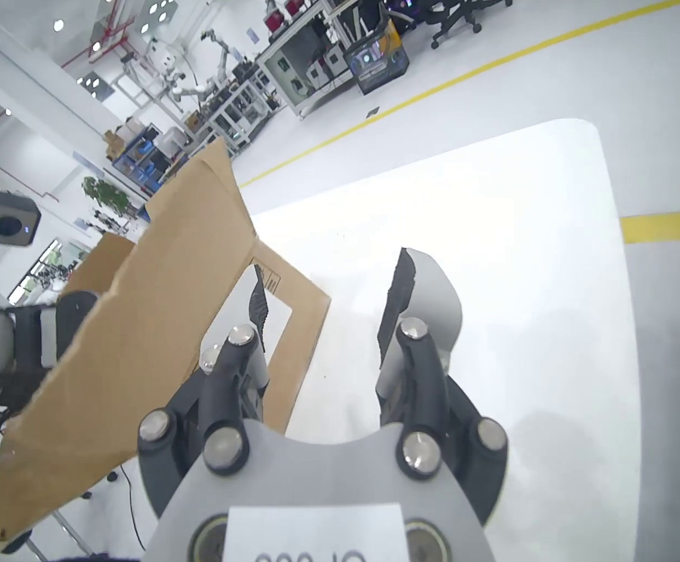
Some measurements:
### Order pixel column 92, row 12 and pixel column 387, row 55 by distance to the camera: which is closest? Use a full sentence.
Out of pixel column 92, row 12 and pixel column 387, row 55, closest to the camera is pixel column 387, row 55.

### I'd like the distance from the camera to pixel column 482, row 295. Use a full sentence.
In this image, the depth of pixel column 482, row 295 is roughly 0.28 m.

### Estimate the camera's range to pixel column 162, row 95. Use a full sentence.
From where the picture was taken, pixel column 162, row 95 is about 4.50 m away.

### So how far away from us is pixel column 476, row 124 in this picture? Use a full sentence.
Pixel column 476, row 124 sits 1.42 m from the camera.

